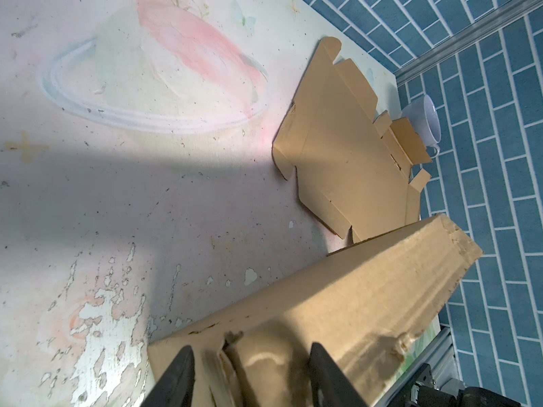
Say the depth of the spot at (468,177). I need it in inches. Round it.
28 inches
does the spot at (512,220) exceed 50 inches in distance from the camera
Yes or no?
no
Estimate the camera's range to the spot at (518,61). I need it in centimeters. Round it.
65 centimeters
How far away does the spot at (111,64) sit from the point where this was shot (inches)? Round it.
9 inches
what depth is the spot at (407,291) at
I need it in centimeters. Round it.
16 centimeters
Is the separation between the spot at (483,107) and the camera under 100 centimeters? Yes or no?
yes
